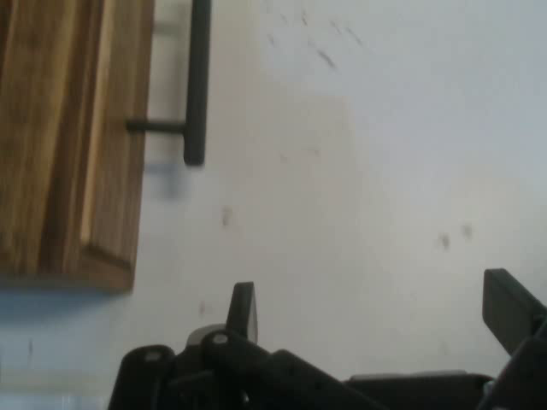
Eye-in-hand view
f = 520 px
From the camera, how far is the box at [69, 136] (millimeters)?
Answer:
289 mm
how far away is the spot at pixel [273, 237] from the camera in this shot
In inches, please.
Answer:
16.5 in
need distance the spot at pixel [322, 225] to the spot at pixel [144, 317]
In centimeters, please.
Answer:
15.8 cm
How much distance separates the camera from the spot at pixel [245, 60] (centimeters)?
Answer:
45.7 cm
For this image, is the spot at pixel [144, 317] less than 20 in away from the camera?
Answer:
yes
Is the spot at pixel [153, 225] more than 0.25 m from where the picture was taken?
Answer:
yes
